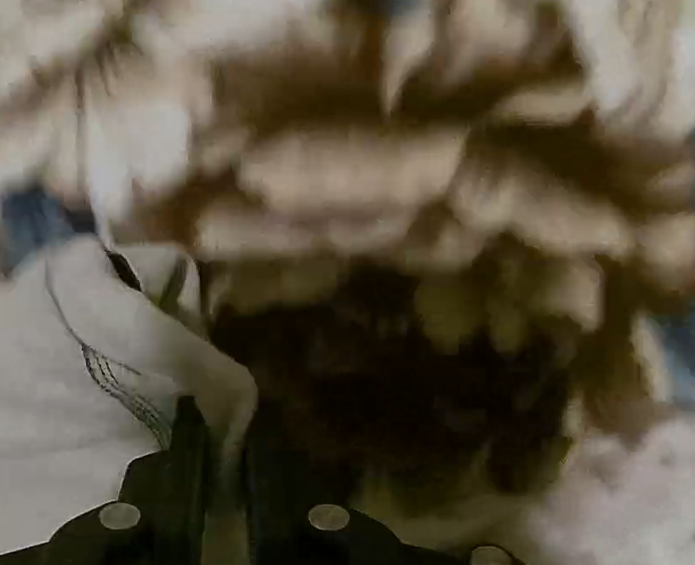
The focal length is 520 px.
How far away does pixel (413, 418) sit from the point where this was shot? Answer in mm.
149 mm
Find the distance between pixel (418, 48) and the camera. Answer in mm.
131 mm
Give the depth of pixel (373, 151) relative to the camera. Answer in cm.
13.9 cm
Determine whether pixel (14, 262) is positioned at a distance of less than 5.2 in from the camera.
no
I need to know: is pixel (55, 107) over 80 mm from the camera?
yes
